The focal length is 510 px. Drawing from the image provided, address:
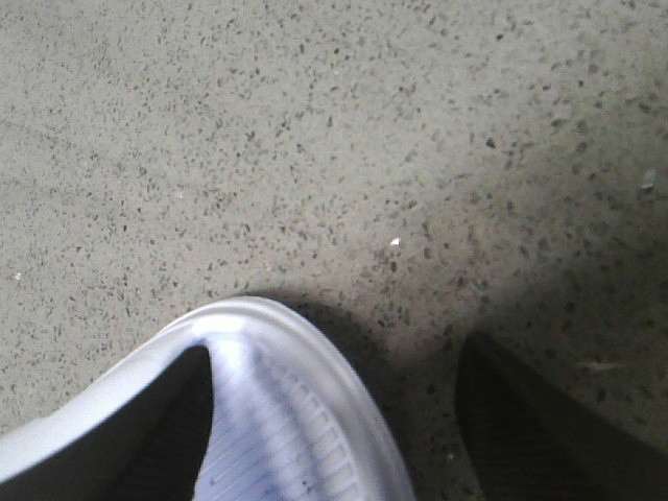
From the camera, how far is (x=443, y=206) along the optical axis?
5.52 inches

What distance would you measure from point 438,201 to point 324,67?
0.214 feet

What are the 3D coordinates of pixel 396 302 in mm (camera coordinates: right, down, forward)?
(16, 17, 142)

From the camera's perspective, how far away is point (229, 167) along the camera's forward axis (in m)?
0.187

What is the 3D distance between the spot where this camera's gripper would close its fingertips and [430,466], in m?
0.036

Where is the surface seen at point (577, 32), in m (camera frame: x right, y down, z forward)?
(0.060, -0.052, 0.130)

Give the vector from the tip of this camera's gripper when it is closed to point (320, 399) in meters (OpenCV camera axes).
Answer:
(-0.005, 0.006, 0.003)

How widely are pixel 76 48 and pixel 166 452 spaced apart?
0.241 m

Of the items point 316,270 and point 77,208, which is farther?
point 77,208

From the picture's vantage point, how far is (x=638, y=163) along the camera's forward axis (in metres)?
0.117

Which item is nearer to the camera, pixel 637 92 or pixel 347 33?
pixel 637 92

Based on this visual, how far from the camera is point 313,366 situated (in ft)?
0.394

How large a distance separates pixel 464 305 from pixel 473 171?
36 mm

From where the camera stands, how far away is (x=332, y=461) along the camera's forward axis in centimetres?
12.0

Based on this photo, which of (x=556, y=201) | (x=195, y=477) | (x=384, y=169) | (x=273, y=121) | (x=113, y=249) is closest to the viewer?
(x=195, y=477)

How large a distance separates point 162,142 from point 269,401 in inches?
4.86

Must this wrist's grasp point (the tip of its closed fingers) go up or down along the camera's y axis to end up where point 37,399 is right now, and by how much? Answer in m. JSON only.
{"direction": "down", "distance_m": 0.037}

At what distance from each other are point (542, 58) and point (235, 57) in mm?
114

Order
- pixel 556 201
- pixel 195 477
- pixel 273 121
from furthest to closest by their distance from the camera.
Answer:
pixel 273 121 > pixel 556 201 > pixel 195 477

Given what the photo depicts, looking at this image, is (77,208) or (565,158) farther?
(77,208)

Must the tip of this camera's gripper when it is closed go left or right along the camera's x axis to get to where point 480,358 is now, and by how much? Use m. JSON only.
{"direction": "right", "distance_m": 0.028}

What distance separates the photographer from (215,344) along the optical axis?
0.146m

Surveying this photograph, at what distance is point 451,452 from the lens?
0.127 meters

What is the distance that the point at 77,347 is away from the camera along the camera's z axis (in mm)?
215

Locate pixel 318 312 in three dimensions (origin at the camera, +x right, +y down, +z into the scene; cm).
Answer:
(-0.6, 2.2, 15.5)

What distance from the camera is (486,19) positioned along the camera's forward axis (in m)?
0.143

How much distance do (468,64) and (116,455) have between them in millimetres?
126
